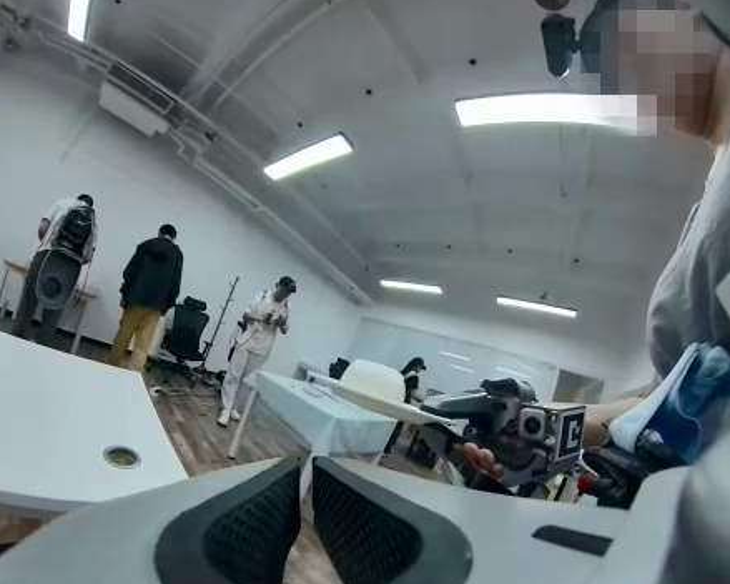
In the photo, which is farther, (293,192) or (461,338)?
(461,338)

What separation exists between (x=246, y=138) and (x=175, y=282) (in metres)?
2.576

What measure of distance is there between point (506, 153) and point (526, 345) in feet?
11.258

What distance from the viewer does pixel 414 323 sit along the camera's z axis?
5.675 meters

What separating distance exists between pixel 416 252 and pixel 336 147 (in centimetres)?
331.7

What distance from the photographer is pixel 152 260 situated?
5.740 feet

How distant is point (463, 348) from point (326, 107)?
15.096ft

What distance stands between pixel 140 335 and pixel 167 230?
3.527ft

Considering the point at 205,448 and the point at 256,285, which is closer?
the point at 205,448

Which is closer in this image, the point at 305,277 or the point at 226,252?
the point at 226,252

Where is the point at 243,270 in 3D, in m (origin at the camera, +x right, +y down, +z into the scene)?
(-1.948, -0.404, 3.826)

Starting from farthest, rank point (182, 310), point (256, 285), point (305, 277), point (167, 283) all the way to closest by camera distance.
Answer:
point (305, 277) → point (256, 285) → point (182, 310) → point (167, 283)

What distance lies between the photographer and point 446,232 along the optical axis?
4315 millimetres

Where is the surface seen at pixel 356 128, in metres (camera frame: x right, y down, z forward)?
(-0.025, -1.960, 2.887)

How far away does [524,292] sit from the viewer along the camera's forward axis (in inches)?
193.38

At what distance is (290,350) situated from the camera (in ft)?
15.620

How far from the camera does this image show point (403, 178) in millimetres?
3517

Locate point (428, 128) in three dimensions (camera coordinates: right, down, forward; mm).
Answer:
(740, -1775, 2649)

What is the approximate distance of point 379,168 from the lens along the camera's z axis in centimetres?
345.6

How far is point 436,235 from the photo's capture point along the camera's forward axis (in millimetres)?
4502

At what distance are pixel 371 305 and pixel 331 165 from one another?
11.595 ft

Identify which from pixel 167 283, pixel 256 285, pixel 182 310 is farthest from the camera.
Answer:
pixel 256 285

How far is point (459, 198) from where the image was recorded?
3.513 metres
